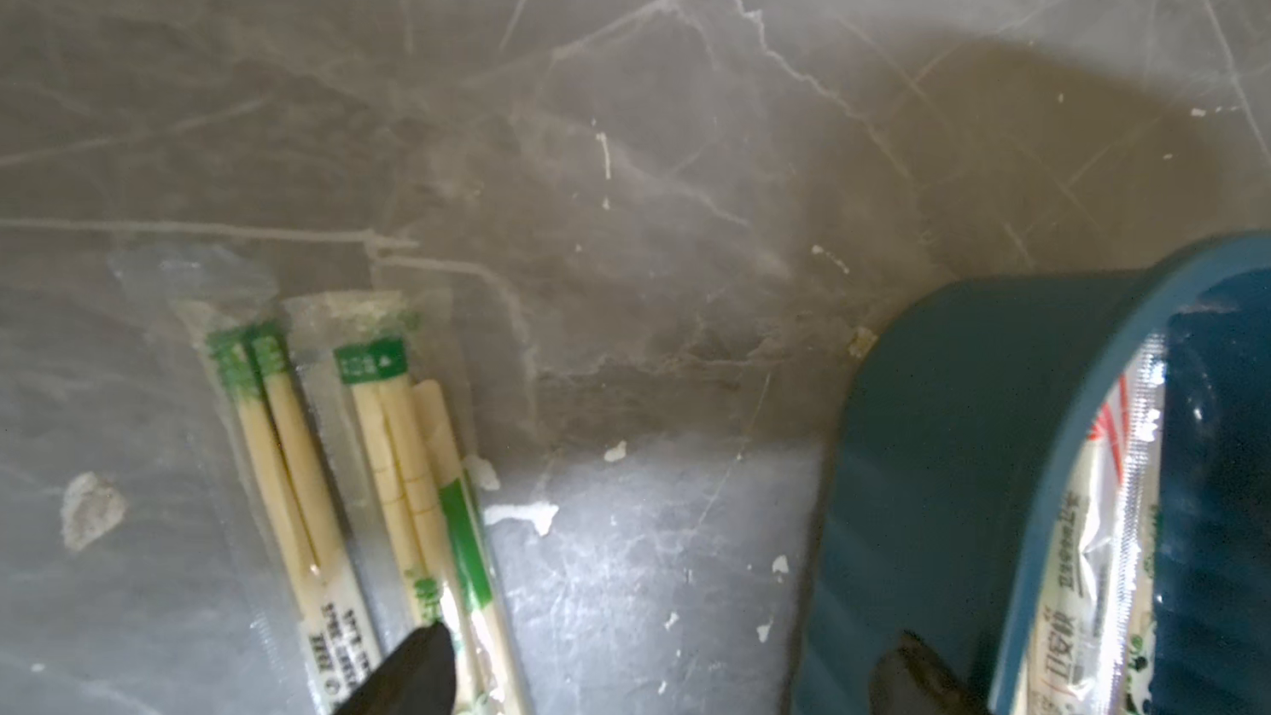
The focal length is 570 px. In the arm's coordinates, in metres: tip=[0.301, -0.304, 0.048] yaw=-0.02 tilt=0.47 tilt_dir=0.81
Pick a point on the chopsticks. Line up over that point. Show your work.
Chopsticks: pixel (406, 462)
Going straight down, the gripper lands at: (595, 552)
Error right in the picture ≈ -0.040 m
Error up in the picture ≈ 0.025 m
Picture right, in the arm's axes = (cos(yaw), sin(yaw)) = (cos(-0.02), sin(-0.02)) = (1.000, -0.020)
Picture up, in the arm's axes = (-sin(yaw), cos(yaw)) = (0.020, 1.000)
Move = error right × picture right + error up × picture up = -0.040 × (1.000, -0.020) + 0.025 × (0.020, 1.000) = (-0.040, 0.026) m
New position = tip + move = (0.301, -0.304) + (-0.040, 0.026) = (0.261, -0.278) m
Length of the move = √((-0.040)² + 0.026²) = 0.048 m
Lined up already (within 0.02 m)? 0.048 ≥ 0.02, so no
